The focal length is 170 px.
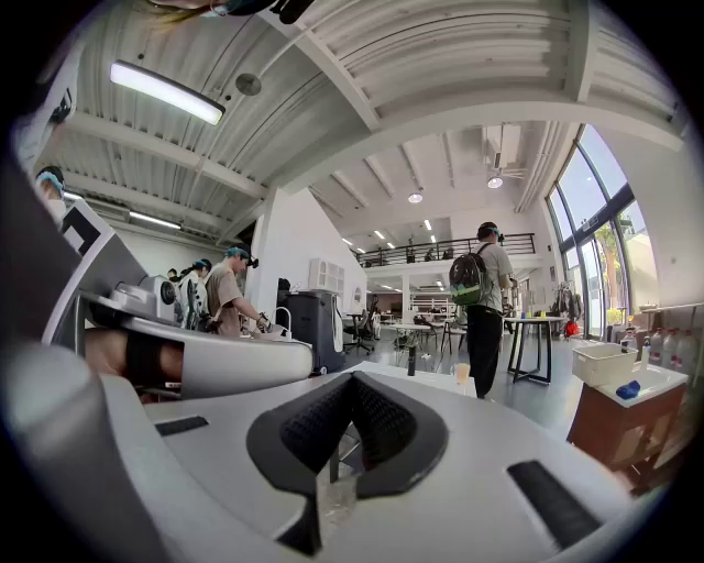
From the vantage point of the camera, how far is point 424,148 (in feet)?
14.407

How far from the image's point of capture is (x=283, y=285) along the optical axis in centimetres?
238.0

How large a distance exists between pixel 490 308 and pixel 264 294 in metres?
2.199

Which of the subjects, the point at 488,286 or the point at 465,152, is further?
the point at 465,152

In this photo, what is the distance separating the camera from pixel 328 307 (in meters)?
2.027

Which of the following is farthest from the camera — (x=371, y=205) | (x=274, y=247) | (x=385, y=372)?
(x=371, y=205)

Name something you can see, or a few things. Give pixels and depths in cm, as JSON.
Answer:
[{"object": "backpack", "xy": [470, 279], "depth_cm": 114.1}, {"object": "cup", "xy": [462, 375], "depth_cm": 69.5}]

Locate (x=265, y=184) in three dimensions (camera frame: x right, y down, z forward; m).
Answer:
(-1.324, -1.533, 2.108)

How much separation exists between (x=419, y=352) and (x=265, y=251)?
3.160 m

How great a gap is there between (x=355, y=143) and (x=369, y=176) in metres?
5.704

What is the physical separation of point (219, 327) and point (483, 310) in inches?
77.66

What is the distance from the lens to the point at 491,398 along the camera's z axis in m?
1.148

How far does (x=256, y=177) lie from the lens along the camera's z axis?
76.31 inches

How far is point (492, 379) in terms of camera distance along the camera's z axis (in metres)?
1.068

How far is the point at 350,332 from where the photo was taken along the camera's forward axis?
3.054 m

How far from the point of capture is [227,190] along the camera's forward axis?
2118 mm

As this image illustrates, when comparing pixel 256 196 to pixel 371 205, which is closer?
pixel 256 196

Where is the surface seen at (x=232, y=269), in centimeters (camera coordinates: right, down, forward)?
(-95.0, -12.4, 113.7)
